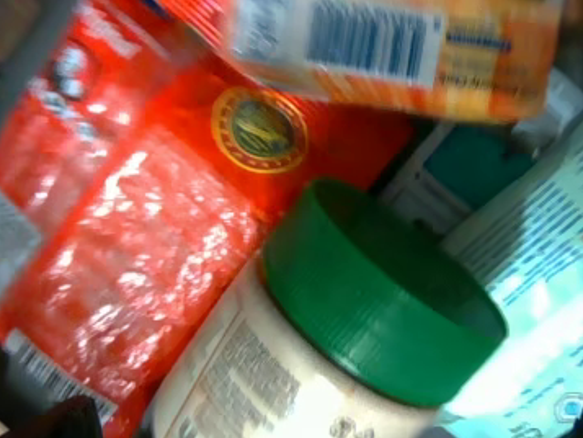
[request] How far off is the surface at (258, 7) from the surface at (242, 183)? Measure in centimetres. Leave out the unit.
[reply] 5.5
[request] How far off is the surface at (320, 144) from the surface at (502, 13)? Measure in centimetres. Leave out the unit.
[reply] 6.8
[request] How far off is the surface at (570, 239) from the surface at (361, 15)? Measure in centimetres. Leave out the unit.
[reply] 9.4
[request] What's the distance from my viewpoint to the surface at (242, 183)? Measure in centimetres. Leave out the unit.
[reply] 16.0
